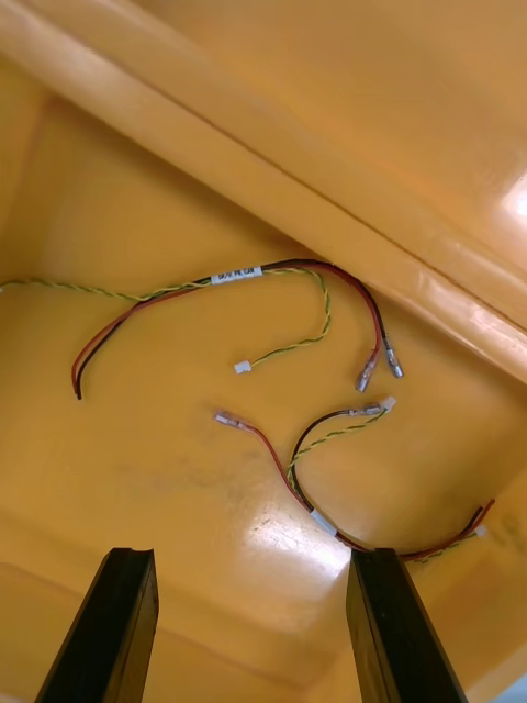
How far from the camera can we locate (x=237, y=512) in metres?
0.256

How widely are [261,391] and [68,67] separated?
157 mm

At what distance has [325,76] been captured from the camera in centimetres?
17.6

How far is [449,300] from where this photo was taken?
0.470 ft

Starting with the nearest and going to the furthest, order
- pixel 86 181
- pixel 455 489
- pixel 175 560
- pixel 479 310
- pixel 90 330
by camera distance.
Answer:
1. pixel 479 310
2. pixel 86 181
3. pixel 90 330
4. pixel 455 489
5. pixel 175 560

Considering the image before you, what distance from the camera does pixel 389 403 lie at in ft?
0.738

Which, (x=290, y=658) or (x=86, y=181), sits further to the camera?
(x=290, y=658)

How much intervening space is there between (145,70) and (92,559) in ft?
0.885

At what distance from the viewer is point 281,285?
207 mm

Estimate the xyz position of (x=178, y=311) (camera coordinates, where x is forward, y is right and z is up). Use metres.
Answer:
(0.212, -0.037, 0.019)

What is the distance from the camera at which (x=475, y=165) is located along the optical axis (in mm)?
186

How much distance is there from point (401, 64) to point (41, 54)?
0.443 ft

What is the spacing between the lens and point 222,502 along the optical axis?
25.3 centimetres

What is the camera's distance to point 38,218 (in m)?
0.199

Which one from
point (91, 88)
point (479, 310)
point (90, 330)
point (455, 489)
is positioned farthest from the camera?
point (455, 489)

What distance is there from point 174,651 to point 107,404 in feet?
0.609

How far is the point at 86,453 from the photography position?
0.243 metres

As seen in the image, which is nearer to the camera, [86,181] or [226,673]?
[86,181]

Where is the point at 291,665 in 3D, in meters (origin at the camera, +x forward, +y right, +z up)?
(0.304, 0.027, -0.223)

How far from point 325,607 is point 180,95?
29.8 cm

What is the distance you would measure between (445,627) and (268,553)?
0.353 ft

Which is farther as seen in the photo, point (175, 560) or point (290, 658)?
point (290, 658)

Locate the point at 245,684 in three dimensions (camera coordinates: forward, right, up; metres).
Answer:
(0.298, -0.006, -0.232)
